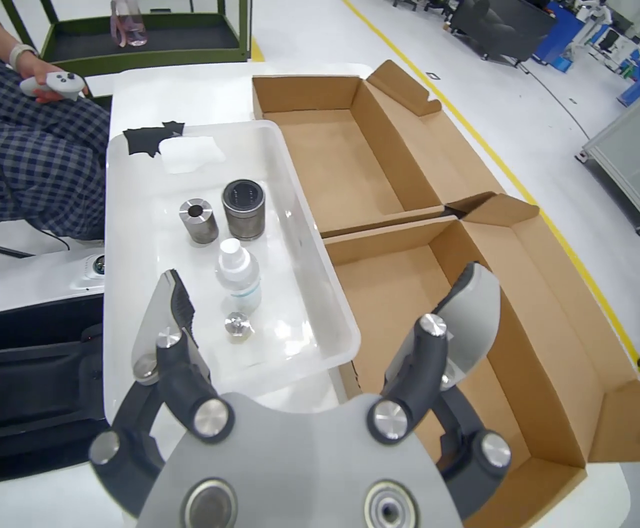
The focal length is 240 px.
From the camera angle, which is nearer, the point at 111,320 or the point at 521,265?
the point at 111,320

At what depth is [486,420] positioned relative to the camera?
27.8cm

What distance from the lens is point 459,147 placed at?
52.6cm

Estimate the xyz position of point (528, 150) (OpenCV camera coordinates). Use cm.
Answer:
(185.6, -87.8, 189.0)

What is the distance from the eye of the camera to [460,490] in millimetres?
56

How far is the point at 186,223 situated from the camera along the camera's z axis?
285 mm

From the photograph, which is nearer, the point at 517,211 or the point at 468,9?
the point at 517,211

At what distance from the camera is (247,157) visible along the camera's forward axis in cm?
34.0

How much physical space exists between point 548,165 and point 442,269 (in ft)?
8.124

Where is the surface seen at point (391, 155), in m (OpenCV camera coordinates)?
(0.141, -0.173, 0.415)

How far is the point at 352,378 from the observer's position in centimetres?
24.7

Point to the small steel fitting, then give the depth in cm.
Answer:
(237, 327), 24.4 cm

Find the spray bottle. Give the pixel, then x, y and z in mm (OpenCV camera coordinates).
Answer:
(238, 281), at (-65, 24, 214)

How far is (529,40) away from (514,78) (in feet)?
1.926

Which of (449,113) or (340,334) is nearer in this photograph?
(340,334)

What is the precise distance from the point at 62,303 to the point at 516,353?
786 millimetres

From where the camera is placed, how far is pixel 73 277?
489 mm

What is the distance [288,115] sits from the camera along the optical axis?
466 millimetres

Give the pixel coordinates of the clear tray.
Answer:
(311, 228)

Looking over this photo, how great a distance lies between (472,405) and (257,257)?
1.110 ft
